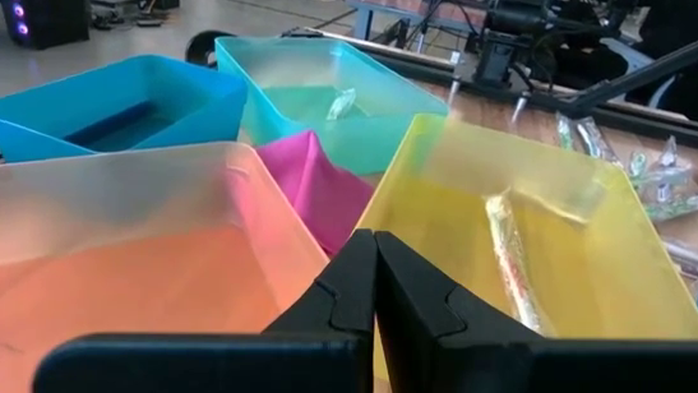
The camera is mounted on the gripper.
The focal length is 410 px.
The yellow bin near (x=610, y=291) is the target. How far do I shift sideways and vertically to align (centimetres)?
Right: 21.6 cm, down: 14.2 cm

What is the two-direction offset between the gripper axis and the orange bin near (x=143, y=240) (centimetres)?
Left: 16.2 cm, down: 9.8 cm

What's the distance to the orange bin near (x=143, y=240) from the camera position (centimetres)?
32.7 cm

